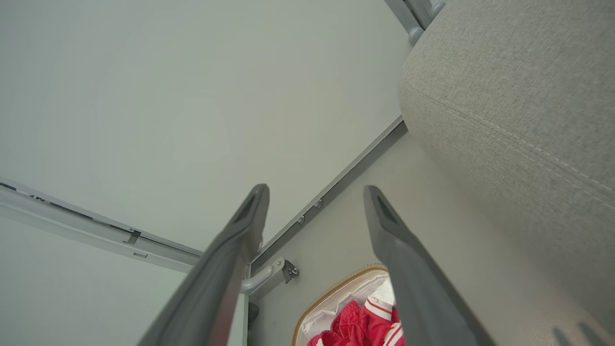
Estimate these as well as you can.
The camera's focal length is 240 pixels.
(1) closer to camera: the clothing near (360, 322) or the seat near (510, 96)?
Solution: The seat
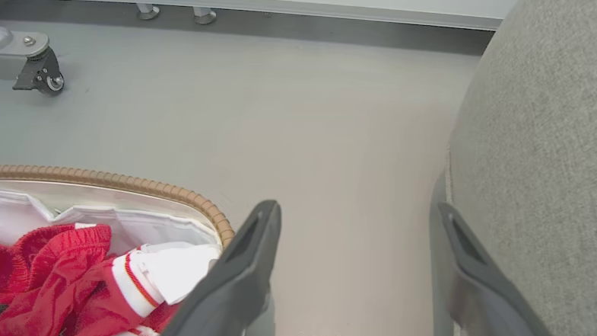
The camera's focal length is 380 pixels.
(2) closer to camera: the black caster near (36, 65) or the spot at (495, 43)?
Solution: The spot at (495, 43)
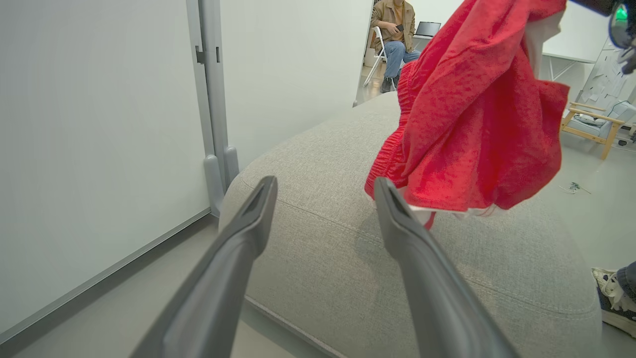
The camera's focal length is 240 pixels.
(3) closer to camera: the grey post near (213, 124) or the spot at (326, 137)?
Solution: The spot at (326, 137)
